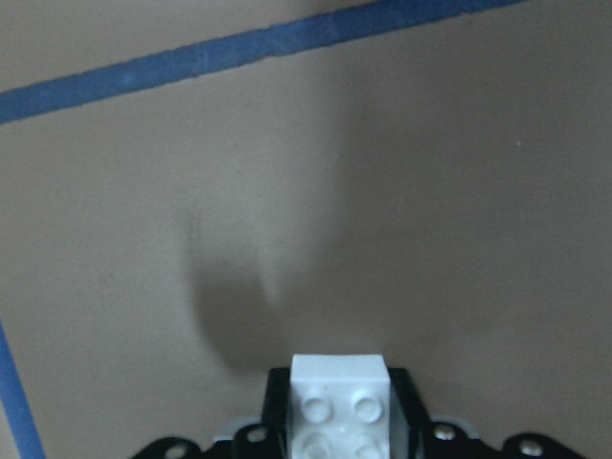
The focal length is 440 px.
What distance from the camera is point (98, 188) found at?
0.514 ft

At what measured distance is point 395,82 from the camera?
0.487ft

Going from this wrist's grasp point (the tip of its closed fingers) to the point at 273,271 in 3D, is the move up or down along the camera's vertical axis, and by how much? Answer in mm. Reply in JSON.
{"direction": "up", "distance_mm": 43}

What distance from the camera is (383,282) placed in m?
0.16

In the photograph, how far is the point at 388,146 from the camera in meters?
0.15

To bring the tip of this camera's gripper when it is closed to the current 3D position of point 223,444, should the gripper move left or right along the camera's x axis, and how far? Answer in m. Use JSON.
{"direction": "left", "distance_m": 0.035}

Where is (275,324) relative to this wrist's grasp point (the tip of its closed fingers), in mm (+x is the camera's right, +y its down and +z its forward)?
(-24, -23, 2)

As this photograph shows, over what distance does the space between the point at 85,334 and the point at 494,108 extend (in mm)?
167

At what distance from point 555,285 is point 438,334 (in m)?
0.04

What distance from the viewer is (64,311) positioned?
16.4cm

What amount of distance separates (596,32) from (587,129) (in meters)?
0.03

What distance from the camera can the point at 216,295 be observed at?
0.16 metres

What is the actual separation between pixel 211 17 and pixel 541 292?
0.487 feet

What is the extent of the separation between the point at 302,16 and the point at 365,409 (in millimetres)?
130

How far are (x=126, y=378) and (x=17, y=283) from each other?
2.09 inches

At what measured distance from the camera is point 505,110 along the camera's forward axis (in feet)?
0.49

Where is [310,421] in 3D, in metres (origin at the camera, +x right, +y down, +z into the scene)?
(0.000, 0.062, 0.142)

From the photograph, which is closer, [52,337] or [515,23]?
[515,23]

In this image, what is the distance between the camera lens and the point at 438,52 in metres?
0.15

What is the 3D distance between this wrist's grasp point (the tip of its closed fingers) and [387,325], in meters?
0.03

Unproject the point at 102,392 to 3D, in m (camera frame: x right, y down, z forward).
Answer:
(-0.079, 0.062, 0.168)

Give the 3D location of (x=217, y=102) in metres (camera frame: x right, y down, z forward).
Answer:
(-0.032, -0.043, 0.151)

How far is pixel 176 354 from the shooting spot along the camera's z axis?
0.17 meters

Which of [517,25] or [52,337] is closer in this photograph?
[517,25]
